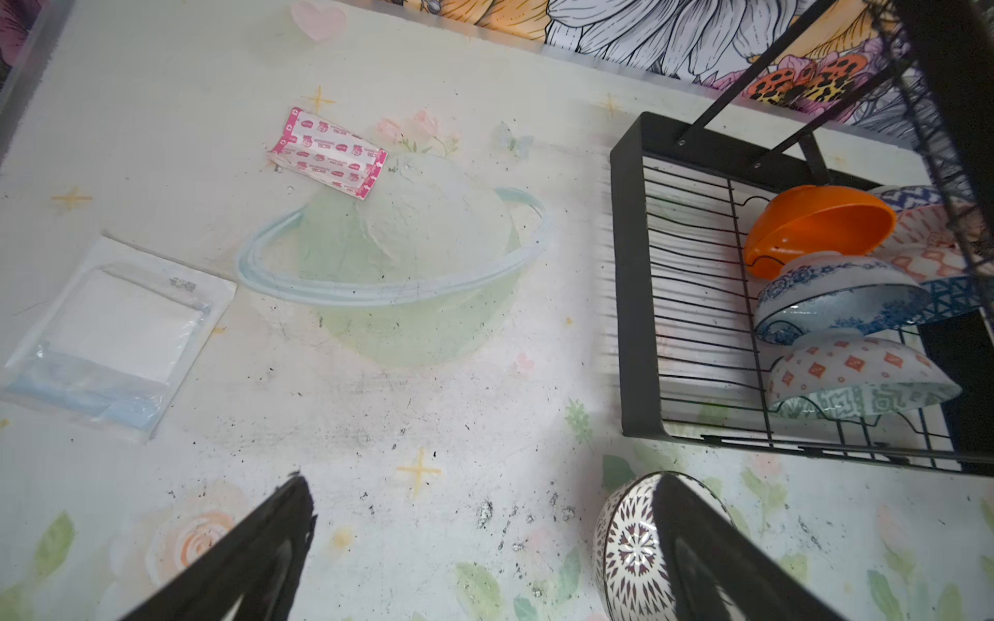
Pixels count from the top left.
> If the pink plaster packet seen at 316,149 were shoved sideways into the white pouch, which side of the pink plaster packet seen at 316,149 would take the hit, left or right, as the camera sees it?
Left.
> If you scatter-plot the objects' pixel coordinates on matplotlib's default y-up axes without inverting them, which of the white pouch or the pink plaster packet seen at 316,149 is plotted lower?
The pink plaster packet.
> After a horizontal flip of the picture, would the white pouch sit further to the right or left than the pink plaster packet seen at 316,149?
Right.
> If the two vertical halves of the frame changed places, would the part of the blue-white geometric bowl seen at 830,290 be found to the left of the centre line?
Yes.
